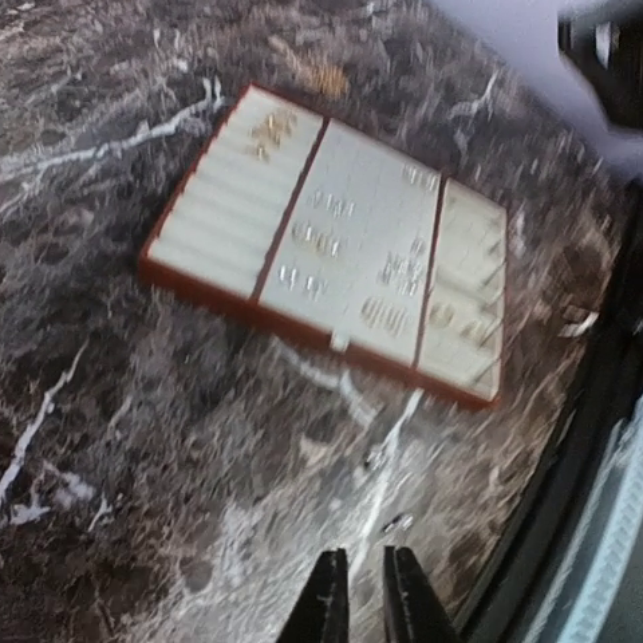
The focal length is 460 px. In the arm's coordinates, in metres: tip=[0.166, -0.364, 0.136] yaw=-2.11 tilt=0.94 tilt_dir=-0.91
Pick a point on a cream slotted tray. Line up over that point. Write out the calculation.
Cream slotted tray: pixel (306, 231)
Spot straight below the gripper: (249, 542)
Offset right in the image ≈ 0.015 m
Offset up in the image ≈ 0.158 m
Image right, in the arm's axes = (cos(yaw), sin(yaw)) = (cos(-2.11), sin(-2.11)) = (-0.513, -0.858)
Image up, in the arm's axes = (-sin(yaw), cos(yaw)) = (0.858, -0.513)
Move = offset right × image right + offset up × image up = 0.015 × (-0.513, -0.858) + 0.158 × (0.858, -0.513) = (0.128, -0.094) m
New position = tip + move = (0.166, -0.364) + (0.128, -0.094) = (0.294, -0.458) m
Distance to move = √(0.128² + (-0.094)²) = 0.159 m
Lined up to begin with (within 0.02 m)? 0.159 ≥ 0.02, so no
